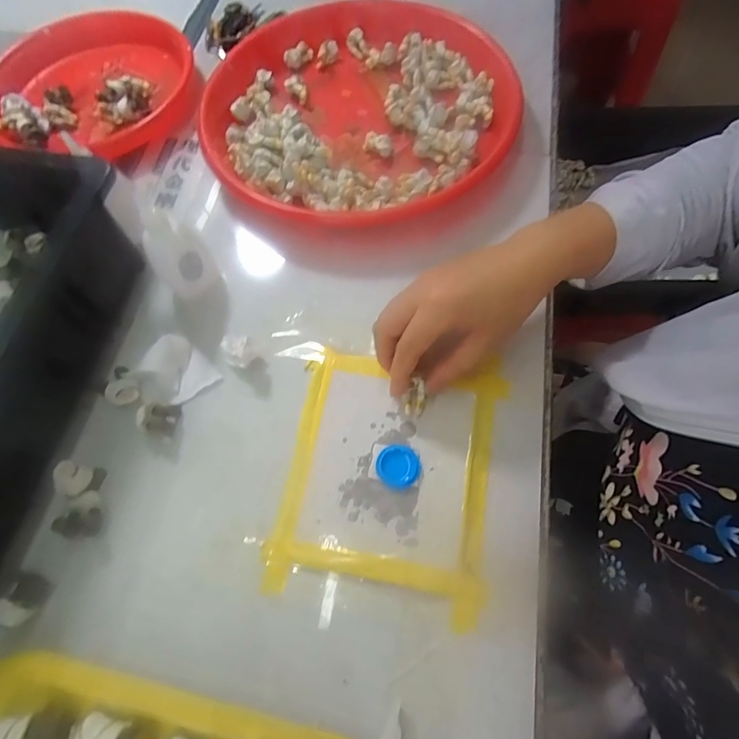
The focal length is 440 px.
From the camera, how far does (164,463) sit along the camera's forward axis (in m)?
0.31

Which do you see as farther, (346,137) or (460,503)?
(346,137)

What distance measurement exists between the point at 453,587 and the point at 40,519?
27.6 centimetres

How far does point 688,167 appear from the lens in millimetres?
309

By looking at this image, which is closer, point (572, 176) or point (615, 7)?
point (572, 176)

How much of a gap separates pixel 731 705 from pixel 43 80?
29.57 inches

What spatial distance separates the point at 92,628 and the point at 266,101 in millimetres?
463

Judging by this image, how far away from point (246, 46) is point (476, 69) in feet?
0.75

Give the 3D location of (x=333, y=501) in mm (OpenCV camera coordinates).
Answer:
(-25, 89, 298)

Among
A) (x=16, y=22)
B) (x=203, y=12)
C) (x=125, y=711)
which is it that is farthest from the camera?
(x=16, y=22)

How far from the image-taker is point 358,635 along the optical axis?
26.7cm

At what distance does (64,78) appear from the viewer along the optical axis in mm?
483

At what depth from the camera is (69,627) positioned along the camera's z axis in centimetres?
26.7

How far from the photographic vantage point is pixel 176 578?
0.28m

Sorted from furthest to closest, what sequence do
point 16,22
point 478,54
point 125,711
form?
point 16,22
point 478,54
point 125,711

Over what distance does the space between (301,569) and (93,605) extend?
0.13 metres

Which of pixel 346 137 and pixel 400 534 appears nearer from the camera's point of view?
pixel 400 534

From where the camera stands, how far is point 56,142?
44.9cm

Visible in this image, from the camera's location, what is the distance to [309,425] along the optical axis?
1.056 ft

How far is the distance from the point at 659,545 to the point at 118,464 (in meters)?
0.35

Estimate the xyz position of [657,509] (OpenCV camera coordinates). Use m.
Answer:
(0.173, 0.084, 0.264)

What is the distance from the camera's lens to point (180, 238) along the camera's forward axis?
0.33m

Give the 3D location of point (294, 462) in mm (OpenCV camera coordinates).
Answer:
(-53, 66, 313)
